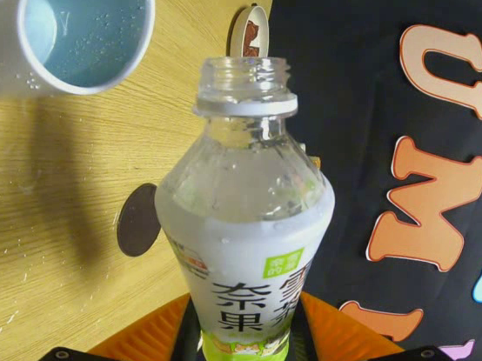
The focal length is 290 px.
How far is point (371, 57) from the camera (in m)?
0.652
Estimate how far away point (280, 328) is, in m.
0.117
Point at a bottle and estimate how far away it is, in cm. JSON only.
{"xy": [245, 191], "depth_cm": 8.0}
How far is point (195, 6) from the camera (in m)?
0.348
